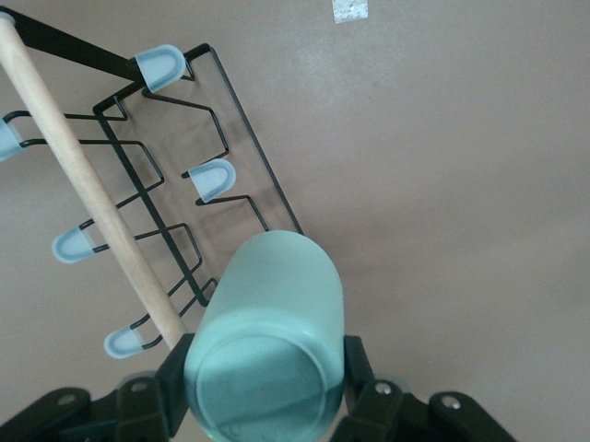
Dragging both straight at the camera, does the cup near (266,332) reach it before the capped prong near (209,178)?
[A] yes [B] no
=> A
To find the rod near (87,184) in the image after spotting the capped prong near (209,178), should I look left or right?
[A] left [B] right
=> A
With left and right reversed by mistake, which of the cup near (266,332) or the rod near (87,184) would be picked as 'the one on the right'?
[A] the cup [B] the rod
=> B
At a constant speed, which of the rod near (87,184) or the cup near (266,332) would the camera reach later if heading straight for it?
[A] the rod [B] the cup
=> A
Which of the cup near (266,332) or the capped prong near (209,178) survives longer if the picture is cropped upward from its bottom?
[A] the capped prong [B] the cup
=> A
